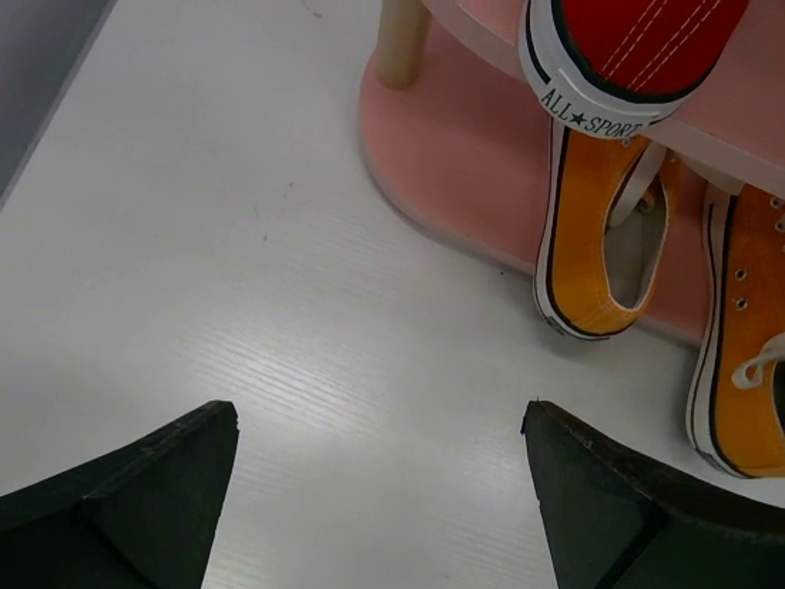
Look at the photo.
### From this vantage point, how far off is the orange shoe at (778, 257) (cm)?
Roughly 32.6 cm.

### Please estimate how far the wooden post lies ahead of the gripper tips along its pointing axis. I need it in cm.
Roughly 26.0 cm.

